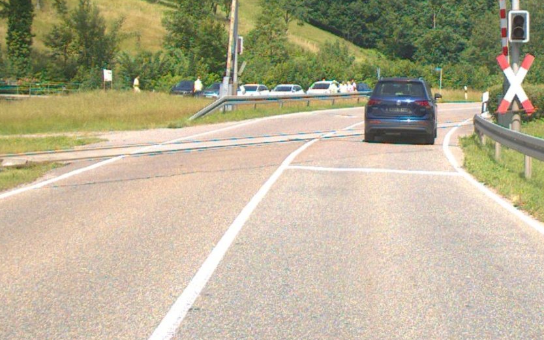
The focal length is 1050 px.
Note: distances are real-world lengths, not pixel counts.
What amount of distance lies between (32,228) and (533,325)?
19.5 feet

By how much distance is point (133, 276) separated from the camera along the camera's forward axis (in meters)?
8.45

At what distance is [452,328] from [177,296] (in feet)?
6.78

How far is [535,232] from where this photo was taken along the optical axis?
432 inches

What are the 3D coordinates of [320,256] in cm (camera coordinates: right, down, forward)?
(43, 74, 948)

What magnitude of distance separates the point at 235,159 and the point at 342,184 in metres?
4.45

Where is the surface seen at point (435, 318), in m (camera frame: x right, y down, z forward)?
(1.09, 0.95, 7.07)

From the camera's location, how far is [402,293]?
7871 mm

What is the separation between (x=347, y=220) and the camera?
11.9 metres

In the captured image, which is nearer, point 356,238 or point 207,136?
point 356,238

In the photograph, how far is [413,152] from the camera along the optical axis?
23749 mm

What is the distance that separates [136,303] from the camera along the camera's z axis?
742 centimetres

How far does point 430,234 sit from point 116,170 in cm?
834

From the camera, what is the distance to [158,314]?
7194 mm

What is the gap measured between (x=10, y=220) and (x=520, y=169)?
920 cm

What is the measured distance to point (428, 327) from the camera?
22.1 feet

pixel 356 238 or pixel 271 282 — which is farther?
pixel 356 238

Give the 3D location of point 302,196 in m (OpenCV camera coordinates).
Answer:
(0.43, 0.33, 14.42)

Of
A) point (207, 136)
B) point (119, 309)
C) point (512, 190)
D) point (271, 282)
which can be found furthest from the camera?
point (207, 136)

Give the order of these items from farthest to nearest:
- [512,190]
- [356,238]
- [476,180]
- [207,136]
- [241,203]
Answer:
[207,136] > [476,180] > [512,190] > [241,203] > [356,238]

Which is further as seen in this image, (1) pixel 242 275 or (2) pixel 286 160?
(2) pixel 286 160

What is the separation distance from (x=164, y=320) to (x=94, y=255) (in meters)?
2.63

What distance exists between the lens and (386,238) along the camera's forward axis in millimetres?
10576
